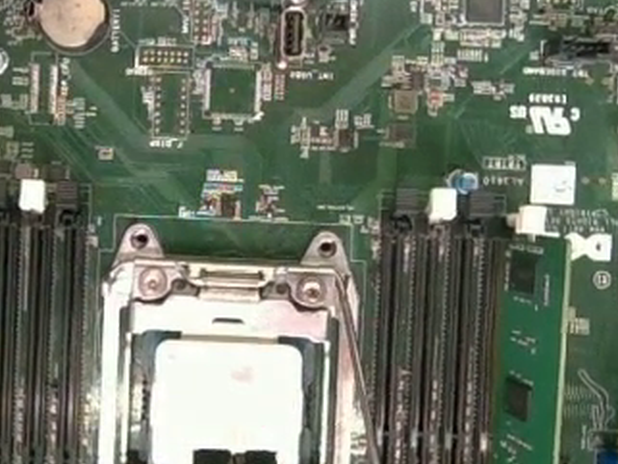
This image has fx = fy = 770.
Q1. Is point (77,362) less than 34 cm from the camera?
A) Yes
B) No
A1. A

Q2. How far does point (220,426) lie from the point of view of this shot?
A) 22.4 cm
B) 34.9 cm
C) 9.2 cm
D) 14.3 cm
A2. A

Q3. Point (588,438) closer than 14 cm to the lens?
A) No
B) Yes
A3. A

